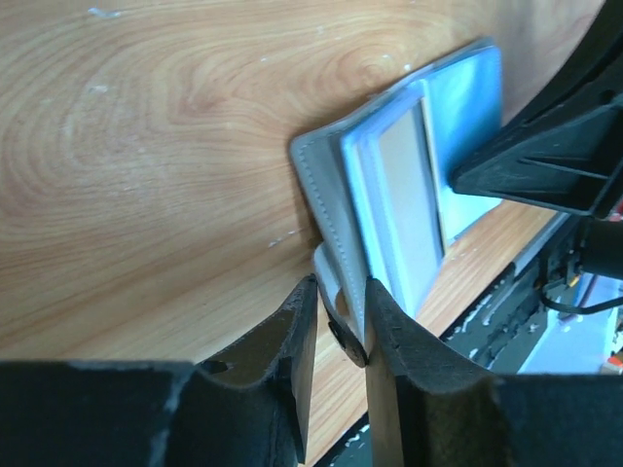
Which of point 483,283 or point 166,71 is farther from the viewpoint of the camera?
point 483,283

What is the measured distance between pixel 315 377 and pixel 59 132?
5.45 inches

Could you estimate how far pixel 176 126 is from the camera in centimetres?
12.8

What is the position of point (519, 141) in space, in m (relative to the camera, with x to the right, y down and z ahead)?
(0.104, -0.046, 0.203)

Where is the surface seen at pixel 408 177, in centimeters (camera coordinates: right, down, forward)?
(4.3, -2.4, 18.2)

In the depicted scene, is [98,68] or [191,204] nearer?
[98,68]

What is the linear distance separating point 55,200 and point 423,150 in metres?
0.145

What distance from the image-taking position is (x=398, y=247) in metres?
0.180

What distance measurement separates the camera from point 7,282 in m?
0.107

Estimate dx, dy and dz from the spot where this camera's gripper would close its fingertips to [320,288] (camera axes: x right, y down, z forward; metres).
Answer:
(-0.007, 0.004, 0.027)

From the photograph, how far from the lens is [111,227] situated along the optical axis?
0.121 m

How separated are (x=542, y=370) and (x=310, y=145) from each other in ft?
1.416

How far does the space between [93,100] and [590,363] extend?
2.540ft

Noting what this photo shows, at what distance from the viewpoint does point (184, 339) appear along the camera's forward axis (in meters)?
0.143

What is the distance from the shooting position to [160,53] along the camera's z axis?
4.74 inches

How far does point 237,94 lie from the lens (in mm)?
139

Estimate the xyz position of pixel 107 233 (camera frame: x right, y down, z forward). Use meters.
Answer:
(-0.056, 0.000, 0.121)

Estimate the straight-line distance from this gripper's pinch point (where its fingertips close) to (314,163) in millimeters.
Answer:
46

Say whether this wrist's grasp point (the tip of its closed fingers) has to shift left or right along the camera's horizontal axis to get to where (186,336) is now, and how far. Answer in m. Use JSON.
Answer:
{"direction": "left", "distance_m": 0.052}

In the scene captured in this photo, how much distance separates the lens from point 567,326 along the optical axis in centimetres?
47.7

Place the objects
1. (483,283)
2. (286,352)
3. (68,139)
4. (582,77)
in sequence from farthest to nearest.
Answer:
(483,283) → (582,77) → (68,139) → (286,352)

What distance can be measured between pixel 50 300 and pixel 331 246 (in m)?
0.092

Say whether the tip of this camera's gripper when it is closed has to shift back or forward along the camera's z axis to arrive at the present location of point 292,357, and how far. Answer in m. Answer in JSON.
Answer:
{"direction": "back", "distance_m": 0.068}

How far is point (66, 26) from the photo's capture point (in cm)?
10.5

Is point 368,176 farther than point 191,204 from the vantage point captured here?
Yes

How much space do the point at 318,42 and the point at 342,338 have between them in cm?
12.3

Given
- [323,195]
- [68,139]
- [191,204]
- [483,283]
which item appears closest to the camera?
[68,139]
